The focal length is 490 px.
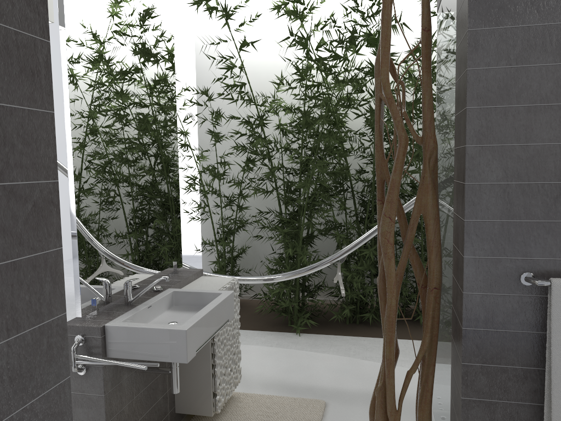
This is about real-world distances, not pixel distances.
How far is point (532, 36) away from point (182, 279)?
222cm

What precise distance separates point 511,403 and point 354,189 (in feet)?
13.9

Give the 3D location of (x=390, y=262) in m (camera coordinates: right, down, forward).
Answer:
(0.43, 0.20, 1.88)

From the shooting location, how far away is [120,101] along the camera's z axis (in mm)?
2505

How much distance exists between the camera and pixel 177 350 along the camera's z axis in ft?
6.83

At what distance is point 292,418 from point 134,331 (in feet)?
4.27

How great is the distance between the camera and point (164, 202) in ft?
9.85

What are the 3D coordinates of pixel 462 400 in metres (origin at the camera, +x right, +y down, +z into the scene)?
(0.68, 0.71, 1.81)

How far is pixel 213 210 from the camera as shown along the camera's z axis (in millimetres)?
6336

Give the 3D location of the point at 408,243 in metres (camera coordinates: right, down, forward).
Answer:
(0.51, 0.13, 1.92)

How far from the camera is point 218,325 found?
8.03ft

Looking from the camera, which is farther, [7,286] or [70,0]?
[70,0]

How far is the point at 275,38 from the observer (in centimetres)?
595

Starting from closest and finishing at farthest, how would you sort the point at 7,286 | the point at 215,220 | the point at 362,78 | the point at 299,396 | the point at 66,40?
the point at 7,286 → the point at 66,40 → the point at 299,396 → the point at 362,78 → the point at 215,220

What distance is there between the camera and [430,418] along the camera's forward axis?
1961 mm

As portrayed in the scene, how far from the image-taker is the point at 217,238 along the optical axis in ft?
20.9

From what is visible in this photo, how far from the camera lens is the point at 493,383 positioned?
5.85ft

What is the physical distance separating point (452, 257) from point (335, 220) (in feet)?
10.3

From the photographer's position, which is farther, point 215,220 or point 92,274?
point 215,220

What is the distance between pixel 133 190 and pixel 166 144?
49 cm

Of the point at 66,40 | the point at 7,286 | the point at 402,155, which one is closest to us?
the point at 7,286

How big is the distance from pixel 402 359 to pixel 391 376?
2.44m

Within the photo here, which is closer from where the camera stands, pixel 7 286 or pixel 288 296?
pixel 7 286
